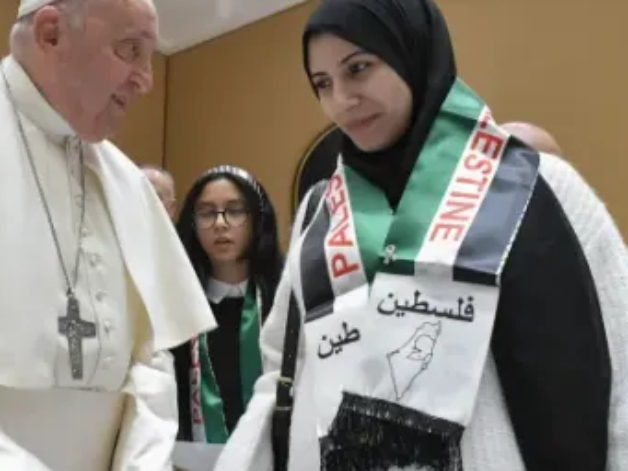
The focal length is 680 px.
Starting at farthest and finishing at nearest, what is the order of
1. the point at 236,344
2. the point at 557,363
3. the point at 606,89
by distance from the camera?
1. the point at 606,89
2. the point at 236,344
3. the point at 557,363

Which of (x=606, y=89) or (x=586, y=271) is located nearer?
(x=586, y=271)

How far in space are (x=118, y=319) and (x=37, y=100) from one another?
397mm

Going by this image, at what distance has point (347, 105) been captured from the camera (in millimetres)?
1056

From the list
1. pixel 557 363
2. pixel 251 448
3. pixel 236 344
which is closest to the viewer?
pixel 557 363

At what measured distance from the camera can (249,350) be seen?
2.04 metres

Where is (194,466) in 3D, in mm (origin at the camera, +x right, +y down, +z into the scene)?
(-292, 563, 1624)

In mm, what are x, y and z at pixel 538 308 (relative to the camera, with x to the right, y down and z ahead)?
(271, 89, 851)

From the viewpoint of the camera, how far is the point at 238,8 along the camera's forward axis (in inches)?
160

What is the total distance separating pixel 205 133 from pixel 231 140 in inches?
9.2

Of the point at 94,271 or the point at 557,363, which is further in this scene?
the point at 94,271

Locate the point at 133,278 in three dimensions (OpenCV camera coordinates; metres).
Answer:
(-0.31, 0.07, 1.14)

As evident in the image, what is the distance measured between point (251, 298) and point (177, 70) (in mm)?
2590

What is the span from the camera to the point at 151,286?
46.2 inches

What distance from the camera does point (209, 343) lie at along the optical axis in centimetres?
206

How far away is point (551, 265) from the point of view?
87cm

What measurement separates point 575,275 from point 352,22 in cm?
50

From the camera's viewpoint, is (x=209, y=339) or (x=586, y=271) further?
(x=209, y=339)

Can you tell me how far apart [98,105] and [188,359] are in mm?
1094

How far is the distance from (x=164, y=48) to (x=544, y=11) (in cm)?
233

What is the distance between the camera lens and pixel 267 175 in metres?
3.68

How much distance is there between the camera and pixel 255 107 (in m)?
3.88

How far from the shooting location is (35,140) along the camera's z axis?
112 centimetres
